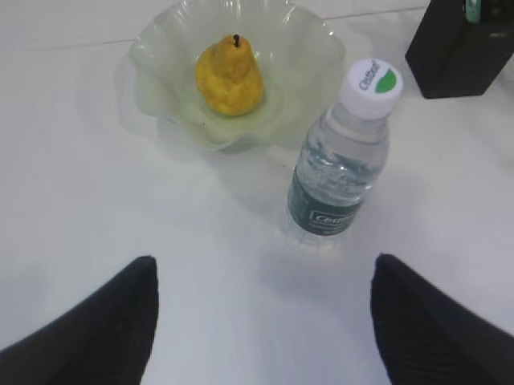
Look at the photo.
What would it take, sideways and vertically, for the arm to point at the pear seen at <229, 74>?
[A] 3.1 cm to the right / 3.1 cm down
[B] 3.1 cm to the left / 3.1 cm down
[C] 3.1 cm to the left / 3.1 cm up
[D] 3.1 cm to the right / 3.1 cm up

C

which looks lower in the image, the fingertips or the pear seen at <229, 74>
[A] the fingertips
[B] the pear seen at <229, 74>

A

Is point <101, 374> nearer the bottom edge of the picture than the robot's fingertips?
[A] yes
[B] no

A

